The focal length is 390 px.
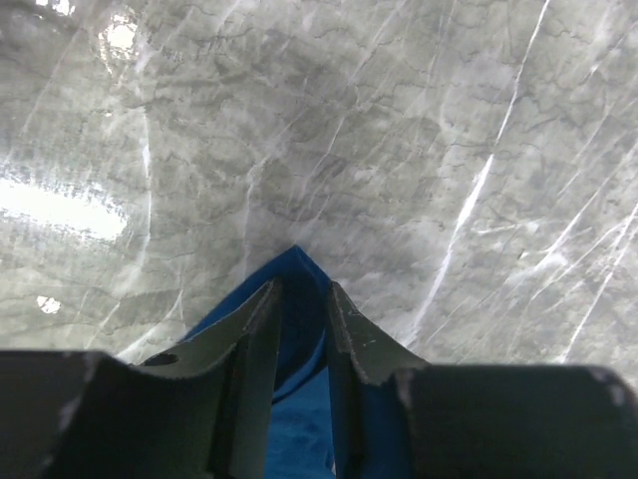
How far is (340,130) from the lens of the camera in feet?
0.446

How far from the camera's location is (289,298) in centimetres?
15.6

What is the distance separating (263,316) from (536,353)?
0.592ft

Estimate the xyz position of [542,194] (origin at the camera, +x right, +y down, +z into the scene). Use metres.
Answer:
(0.101, -0.021, 0.173)

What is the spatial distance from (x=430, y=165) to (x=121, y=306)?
0.416 ft

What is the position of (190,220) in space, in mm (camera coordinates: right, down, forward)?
(-44, -8, 134)

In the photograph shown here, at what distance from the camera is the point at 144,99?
116mm

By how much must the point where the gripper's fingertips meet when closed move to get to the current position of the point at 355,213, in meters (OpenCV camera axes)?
(0.020, -0.029, 0.001)

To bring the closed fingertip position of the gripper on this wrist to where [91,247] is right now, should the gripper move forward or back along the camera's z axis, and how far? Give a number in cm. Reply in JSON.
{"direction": "back", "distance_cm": 2.1}

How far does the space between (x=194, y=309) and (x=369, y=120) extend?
0.095 metres

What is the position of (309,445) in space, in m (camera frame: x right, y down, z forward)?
(-0.004, 0.094, 0.180)

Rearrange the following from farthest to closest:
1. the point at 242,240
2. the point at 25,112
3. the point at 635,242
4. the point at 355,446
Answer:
the point at 635,242 > the point at 242,240 > the point at 25,112 > the point at 355,446

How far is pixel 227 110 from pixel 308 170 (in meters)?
0.034

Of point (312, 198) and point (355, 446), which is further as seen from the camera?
point (312, 198)

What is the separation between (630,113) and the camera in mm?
168

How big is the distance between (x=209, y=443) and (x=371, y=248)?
0.107m

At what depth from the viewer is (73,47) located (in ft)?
0.347

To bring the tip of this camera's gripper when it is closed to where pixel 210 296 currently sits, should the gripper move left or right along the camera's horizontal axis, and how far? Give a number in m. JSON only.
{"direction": "left", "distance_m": 0.035}

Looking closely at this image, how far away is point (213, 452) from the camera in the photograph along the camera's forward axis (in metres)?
0.068

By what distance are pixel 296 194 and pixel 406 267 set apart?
0.198 feet

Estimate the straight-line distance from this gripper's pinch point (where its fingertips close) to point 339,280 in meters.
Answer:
0.019

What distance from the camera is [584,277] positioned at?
204 millimetres

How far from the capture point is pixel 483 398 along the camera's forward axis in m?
0.031

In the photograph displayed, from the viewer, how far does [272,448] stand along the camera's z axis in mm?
178

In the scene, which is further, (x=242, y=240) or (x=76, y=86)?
(x=242, y=240)

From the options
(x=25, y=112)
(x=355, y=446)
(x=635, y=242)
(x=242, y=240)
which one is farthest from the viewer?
(x=635, y=242)

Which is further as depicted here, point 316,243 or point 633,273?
point 633,273
